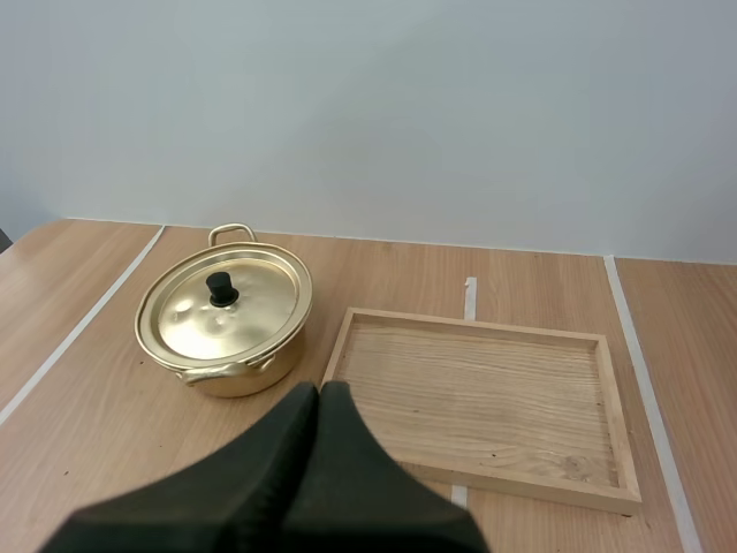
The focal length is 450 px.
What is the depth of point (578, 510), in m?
0.341
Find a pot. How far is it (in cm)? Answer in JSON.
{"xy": [223, 317], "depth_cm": 41.6}
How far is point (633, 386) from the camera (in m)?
0.416
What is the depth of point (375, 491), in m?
0.063
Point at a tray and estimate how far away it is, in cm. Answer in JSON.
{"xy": [483, 404], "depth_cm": 40.6}
